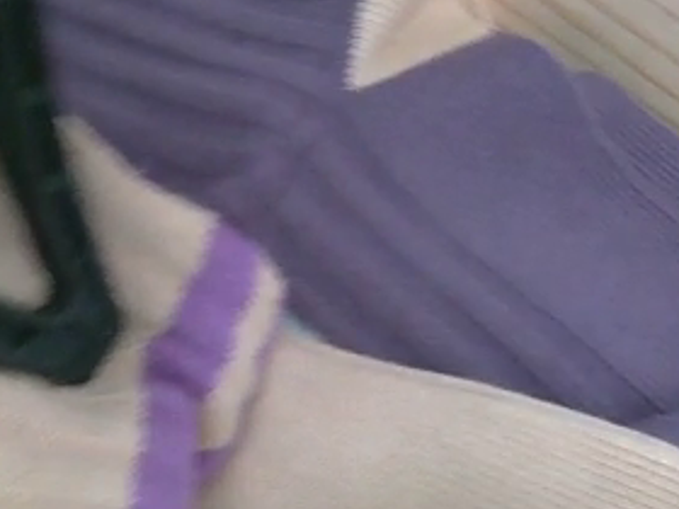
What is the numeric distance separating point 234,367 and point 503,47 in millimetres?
104

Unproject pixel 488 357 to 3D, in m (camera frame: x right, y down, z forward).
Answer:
(0.029, 0.021, 0.196)

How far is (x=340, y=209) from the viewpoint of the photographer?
0.202 m

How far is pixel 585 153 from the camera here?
21.8 cm

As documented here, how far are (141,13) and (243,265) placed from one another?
3.11 inches

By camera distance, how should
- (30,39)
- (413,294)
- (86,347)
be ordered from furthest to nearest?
1. (413,294)
2. (86,347)
3. (30,39)

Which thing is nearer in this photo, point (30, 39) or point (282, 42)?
point (30, 39)

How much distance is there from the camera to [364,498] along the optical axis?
16.6cm

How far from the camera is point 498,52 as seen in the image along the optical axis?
221mm

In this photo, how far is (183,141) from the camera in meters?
0.201

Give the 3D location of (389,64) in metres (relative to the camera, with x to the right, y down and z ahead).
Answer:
(0.010, -0.043, 0.220)

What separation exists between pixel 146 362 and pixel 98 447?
0.020 meters

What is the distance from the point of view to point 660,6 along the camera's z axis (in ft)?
0.725

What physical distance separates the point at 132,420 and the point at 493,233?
9.6 centimetres

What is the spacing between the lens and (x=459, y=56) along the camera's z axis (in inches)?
8.78

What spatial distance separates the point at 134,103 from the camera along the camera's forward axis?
20.3cm

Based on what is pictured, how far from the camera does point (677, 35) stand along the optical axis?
223mm

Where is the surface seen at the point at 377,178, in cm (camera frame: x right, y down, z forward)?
(0.7, -1.6, 20.8)

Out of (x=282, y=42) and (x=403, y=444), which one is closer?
(x=403, y=444)

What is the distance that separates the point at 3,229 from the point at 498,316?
10.3 centimetres

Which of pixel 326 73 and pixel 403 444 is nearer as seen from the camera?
pixel 403 444

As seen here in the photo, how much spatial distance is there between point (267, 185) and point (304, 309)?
27 millimetres

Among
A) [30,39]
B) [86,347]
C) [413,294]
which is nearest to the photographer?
[30,39]
